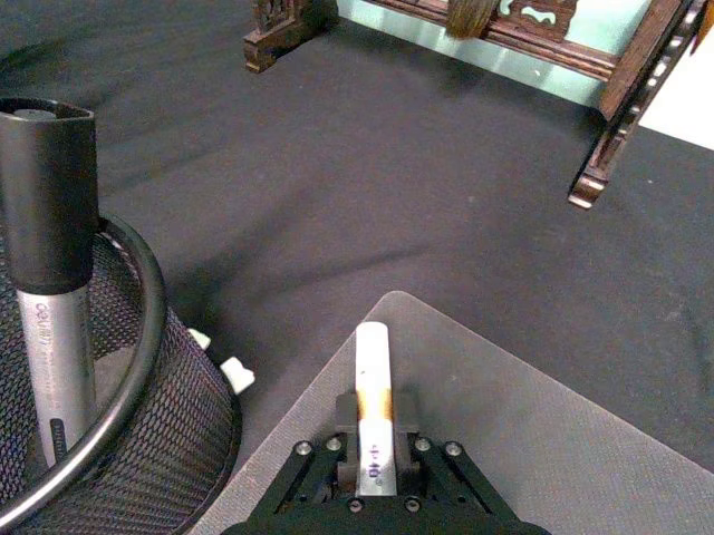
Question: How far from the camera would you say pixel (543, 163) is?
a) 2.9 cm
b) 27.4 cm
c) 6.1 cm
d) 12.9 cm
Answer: b

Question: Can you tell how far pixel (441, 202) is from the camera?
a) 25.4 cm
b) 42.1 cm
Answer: a

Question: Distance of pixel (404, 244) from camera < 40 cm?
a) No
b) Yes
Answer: b

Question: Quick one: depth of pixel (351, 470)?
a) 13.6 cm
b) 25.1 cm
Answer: a

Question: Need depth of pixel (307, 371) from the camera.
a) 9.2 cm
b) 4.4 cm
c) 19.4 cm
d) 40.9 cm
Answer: c

